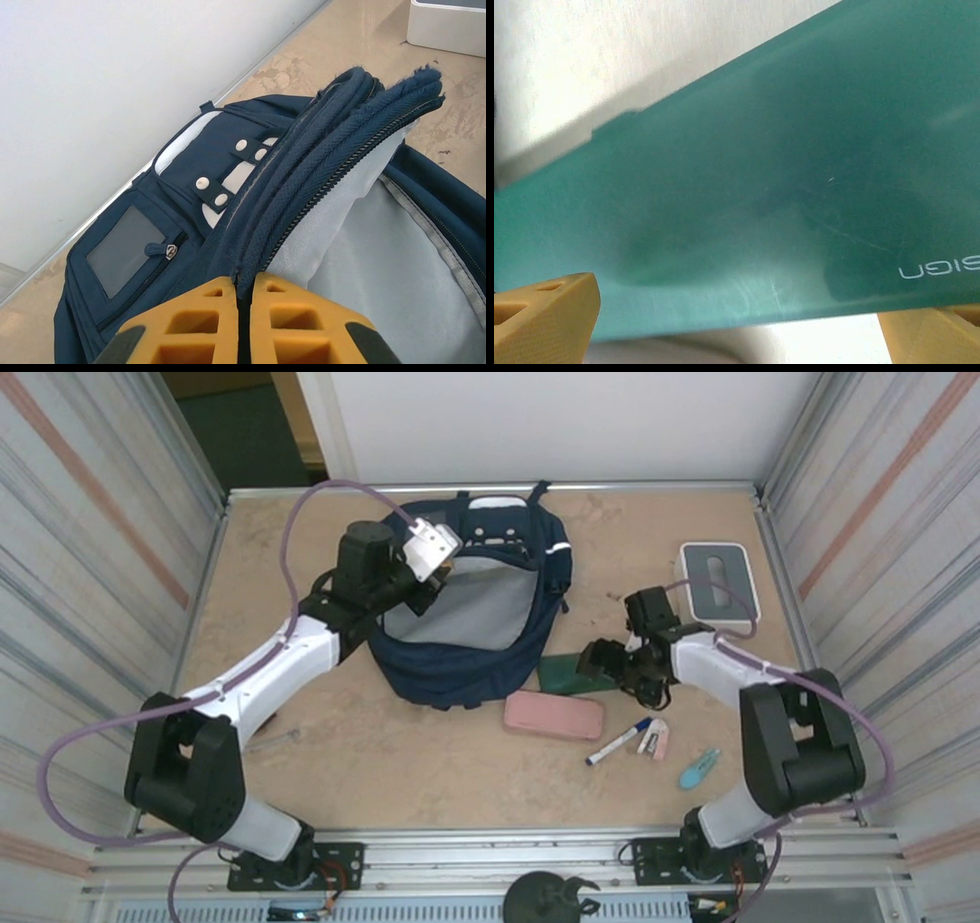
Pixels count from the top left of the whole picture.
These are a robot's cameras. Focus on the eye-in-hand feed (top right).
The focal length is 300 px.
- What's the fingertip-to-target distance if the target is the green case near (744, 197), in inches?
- 1.2 inches
